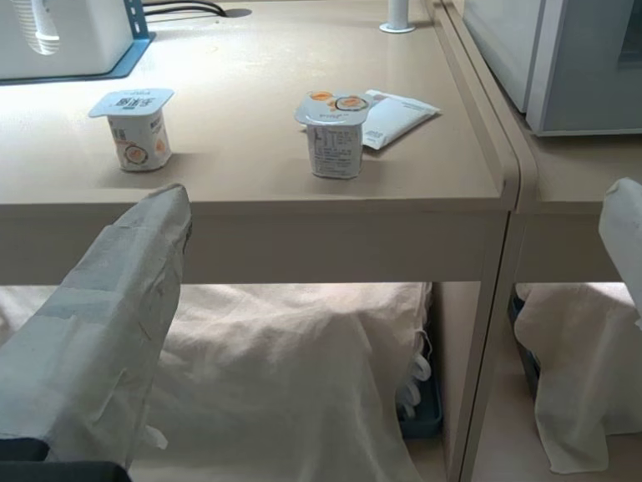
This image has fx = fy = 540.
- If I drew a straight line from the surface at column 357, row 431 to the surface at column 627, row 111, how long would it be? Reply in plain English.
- Estimated: 0.523 m.
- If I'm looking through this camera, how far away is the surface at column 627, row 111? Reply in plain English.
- It's roughly 0.500 m from the lens.
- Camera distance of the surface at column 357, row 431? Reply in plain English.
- Its depth is about 0.757 m.
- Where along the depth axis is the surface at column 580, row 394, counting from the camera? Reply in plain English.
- I'd estimate 0.759 m.
